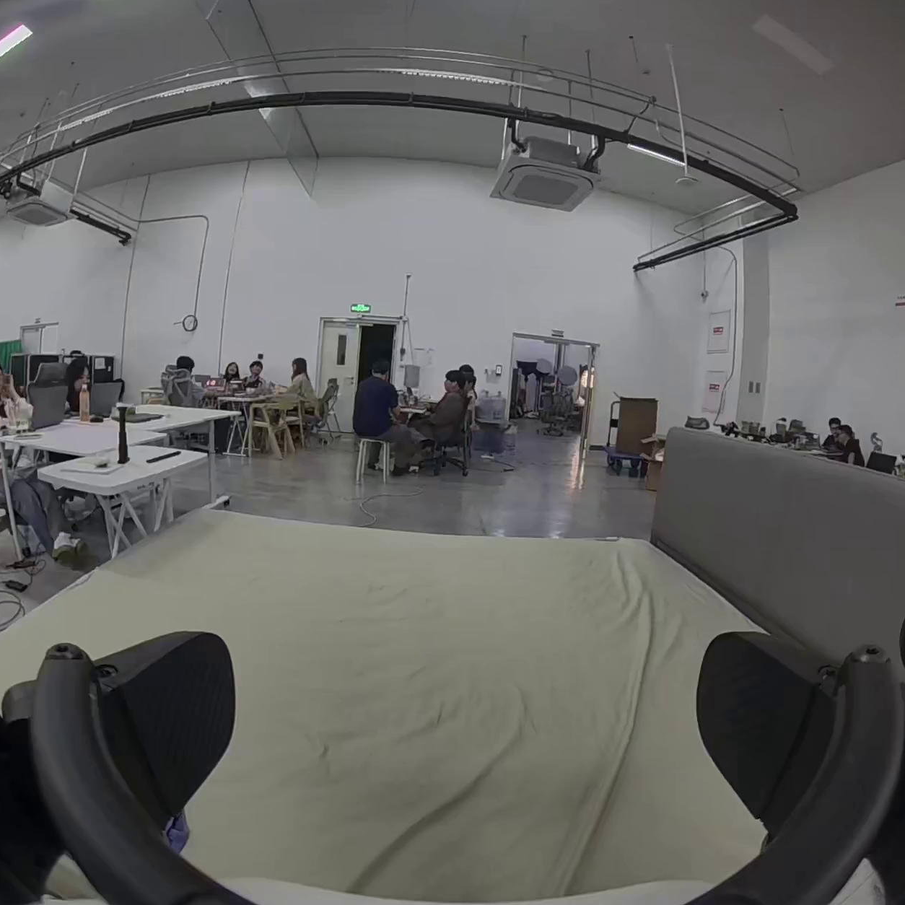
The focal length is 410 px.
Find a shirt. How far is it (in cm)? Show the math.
Location: (376, 399)
Edges: (367, 437), (381, 379)
Apparent size = sqrt((381 - 367)**2 + (437 - 379)**2) = 60 px
Actual size ~ 62.5 cm
Distance from the camera = focal length * actual size / apparent size = 410 * 62.5 / 60 = 427.1 cm
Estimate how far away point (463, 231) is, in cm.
693.4
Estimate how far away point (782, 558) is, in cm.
89.1
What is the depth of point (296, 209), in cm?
655.0
